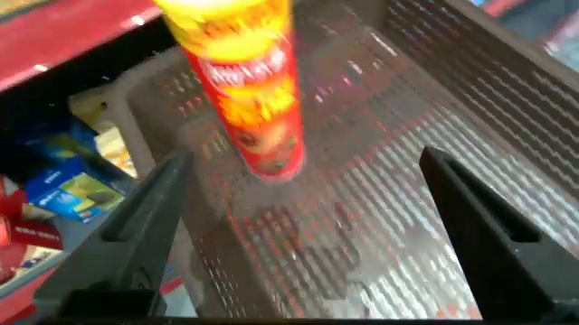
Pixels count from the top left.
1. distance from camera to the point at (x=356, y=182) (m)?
0.31
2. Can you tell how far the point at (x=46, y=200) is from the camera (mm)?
498
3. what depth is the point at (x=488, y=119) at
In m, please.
0.32
